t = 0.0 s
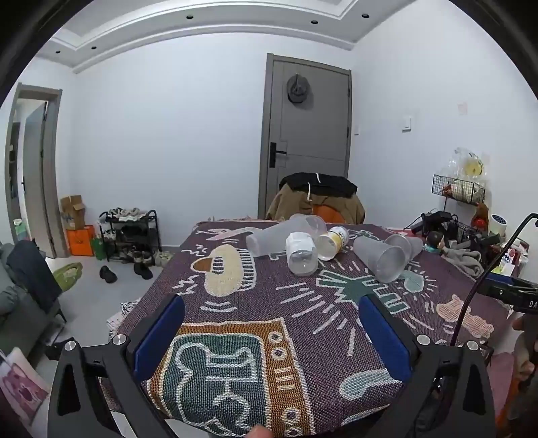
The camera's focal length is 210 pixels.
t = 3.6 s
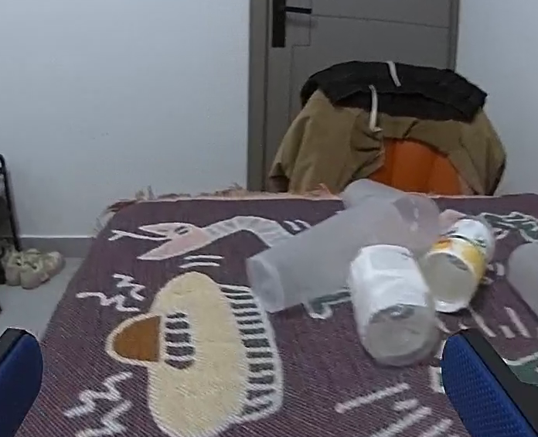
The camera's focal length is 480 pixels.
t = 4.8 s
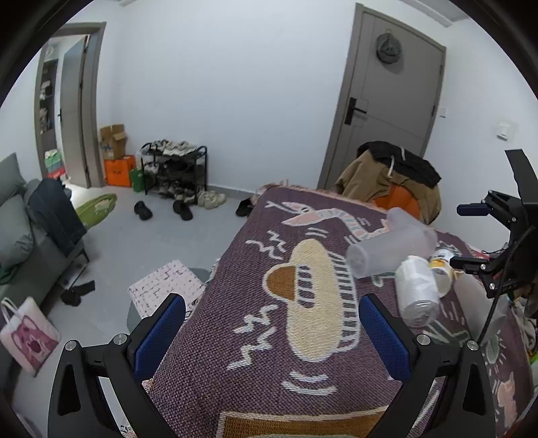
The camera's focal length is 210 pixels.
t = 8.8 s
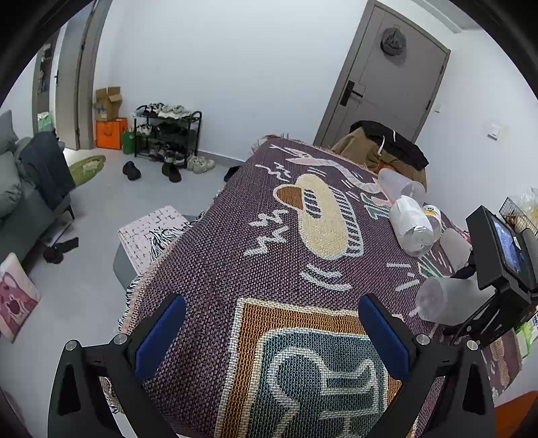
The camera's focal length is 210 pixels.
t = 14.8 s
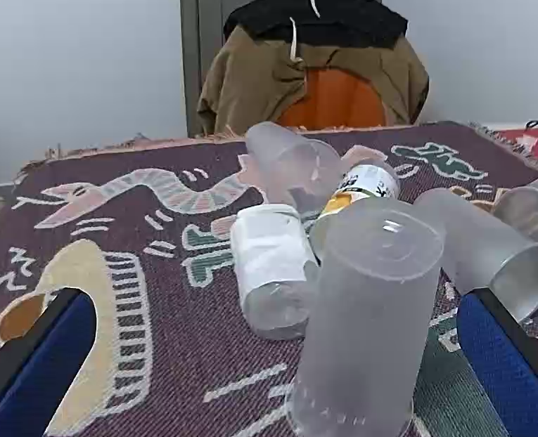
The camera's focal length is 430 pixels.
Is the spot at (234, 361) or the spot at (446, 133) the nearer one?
spot at (234, 361)

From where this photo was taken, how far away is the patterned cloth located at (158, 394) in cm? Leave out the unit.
28.1

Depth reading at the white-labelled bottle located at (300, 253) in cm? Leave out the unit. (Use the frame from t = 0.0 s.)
40.8

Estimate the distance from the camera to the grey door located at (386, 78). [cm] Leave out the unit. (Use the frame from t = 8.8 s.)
114.5

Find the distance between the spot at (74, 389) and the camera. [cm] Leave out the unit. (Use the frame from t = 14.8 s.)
27.6

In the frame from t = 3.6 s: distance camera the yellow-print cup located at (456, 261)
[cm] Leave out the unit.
42.1

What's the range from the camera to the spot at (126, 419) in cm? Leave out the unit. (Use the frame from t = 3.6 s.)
30.4

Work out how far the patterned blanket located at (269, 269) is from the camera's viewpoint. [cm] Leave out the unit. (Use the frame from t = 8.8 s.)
19.7

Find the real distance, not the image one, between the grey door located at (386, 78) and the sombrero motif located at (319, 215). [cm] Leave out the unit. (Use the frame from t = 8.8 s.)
176.4

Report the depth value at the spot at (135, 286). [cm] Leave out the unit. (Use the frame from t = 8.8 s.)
15.7

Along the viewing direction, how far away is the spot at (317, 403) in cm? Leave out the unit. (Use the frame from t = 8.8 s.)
11.2

